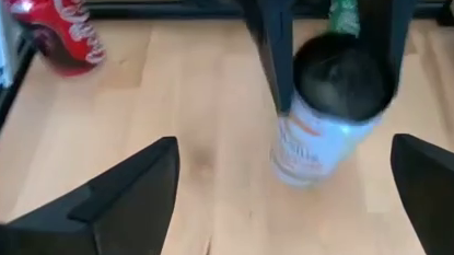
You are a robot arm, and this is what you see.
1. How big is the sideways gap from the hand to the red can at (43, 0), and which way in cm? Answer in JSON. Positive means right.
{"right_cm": -20.6}
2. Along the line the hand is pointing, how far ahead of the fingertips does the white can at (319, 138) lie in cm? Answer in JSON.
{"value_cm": 7.8}
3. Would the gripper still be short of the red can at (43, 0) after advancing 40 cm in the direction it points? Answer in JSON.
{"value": false}
